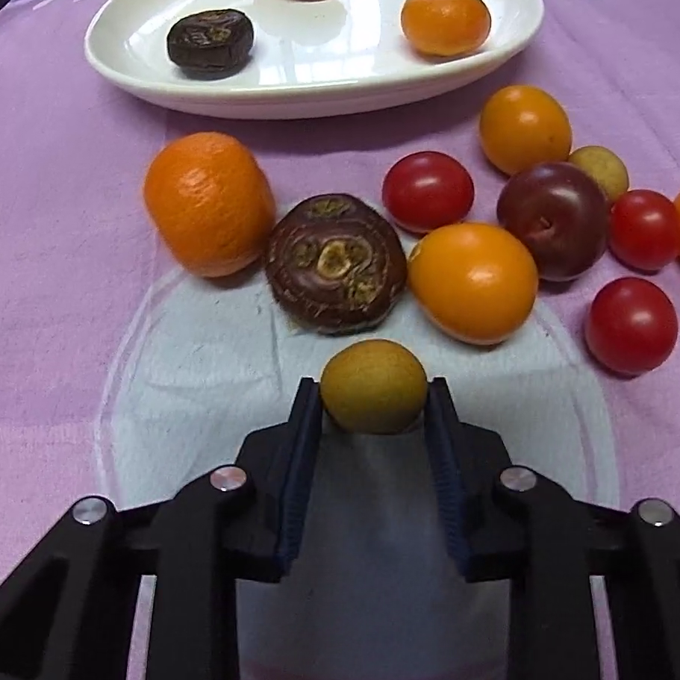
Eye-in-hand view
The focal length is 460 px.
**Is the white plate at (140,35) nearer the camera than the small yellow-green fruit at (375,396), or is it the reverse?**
Between the white plate at (140,35) and the small yellow-green fruit at (375,396), the lens is nearest to the small yellow-green fruit.

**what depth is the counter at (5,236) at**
The depth of the counter at (5,236) is 15.6 centimeters.

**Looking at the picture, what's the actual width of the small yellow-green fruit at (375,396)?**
The real width of the small yellow-green fruit at (375,396) is roughly 2.7 centimeters.

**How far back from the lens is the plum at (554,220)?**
The plum at (554,220) appears at a camera distance of 12.7 centimeters.

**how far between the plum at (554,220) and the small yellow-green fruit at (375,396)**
The distance from the plum at (554,220) to the small yellow-green fruit at (375,396) is 7.3 centimeters.

